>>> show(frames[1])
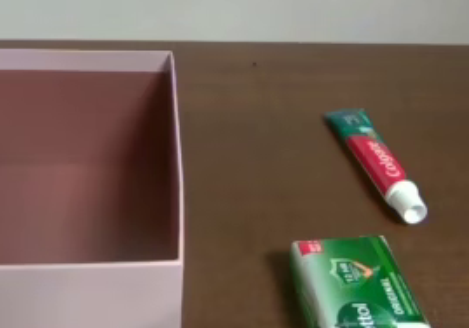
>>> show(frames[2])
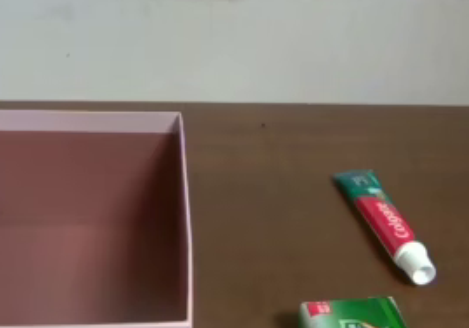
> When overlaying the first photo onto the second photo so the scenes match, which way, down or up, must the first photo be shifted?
down
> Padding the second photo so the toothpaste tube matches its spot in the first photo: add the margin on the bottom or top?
bottom
